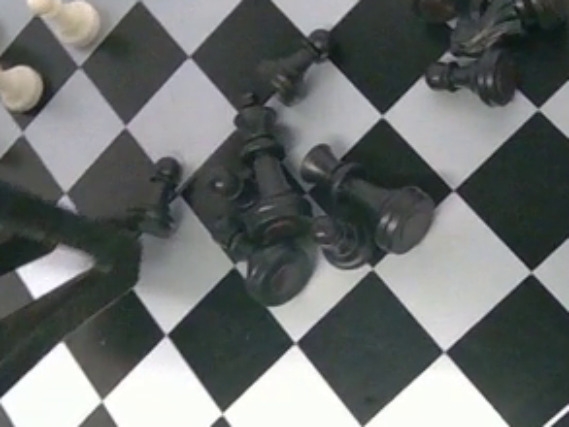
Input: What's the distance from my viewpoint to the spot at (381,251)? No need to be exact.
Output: 0.21 metres
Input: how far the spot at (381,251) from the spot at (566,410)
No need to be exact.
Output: 0.07 metres
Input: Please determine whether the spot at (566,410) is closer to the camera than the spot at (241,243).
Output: Yes
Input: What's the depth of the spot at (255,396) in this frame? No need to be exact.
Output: 0.22 metres
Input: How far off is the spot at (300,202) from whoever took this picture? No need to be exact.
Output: 0.21 metres
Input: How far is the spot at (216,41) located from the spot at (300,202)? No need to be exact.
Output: 0.07 metres
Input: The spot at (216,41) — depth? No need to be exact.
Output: 0.25 metres
